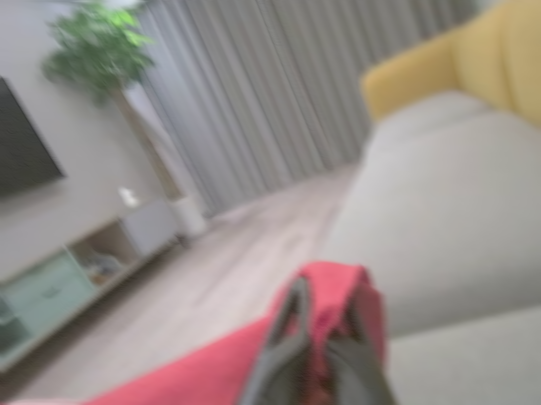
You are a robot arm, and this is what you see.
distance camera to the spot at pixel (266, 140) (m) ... 3.84
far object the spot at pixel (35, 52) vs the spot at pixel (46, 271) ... spot at pixel (35, 52)
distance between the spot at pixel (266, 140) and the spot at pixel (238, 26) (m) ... 0.98
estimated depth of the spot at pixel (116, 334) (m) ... 2.00
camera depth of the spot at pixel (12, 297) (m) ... 1.96
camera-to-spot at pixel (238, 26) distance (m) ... 3.62
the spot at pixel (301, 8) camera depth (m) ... 3.41
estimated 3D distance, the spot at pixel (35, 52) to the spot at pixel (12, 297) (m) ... 1.97
